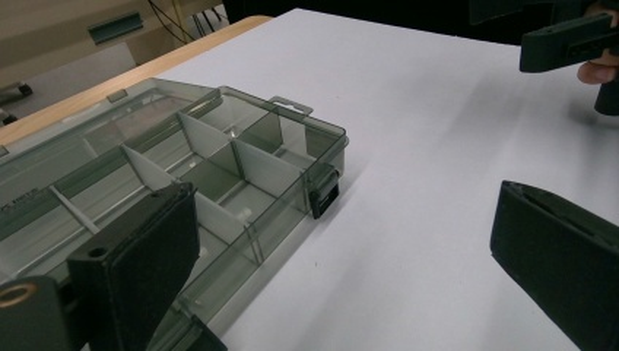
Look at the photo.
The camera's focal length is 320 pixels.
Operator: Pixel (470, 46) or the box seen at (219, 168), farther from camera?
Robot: pixel (470, 46)
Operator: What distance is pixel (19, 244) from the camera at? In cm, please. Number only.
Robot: 20.7
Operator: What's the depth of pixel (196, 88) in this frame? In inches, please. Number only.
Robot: 12.0
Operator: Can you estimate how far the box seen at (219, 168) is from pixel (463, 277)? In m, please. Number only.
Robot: 0.168
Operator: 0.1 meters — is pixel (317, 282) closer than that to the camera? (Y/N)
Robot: N
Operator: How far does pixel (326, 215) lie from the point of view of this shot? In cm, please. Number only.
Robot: 21.9
